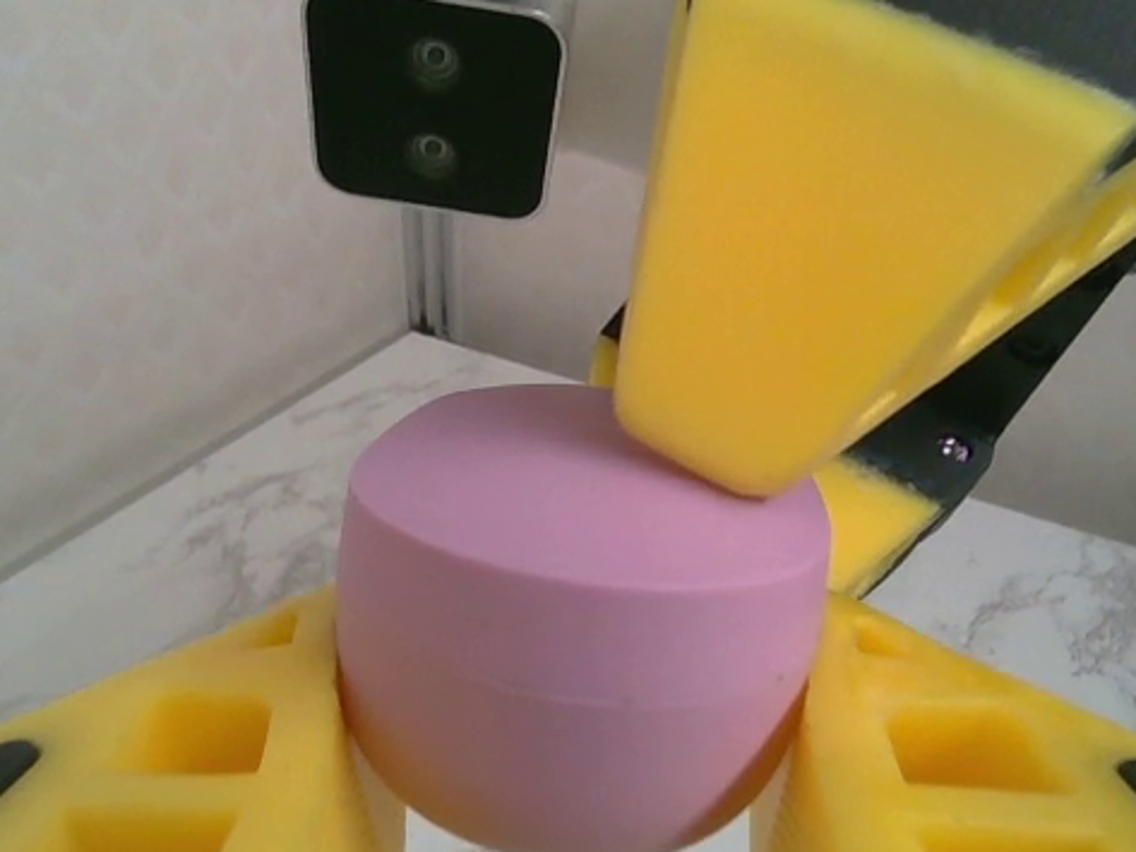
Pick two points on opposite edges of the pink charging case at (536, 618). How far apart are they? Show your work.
Actual size ≈ 3.6 cm
Edges: (340, 586), (807, 664)
Size in pixels = √((807 - 340)² + (664 - 586)²) = 473 px
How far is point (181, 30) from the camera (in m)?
0.603
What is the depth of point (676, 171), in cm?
6.9
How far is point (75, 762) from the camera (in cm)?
6.2
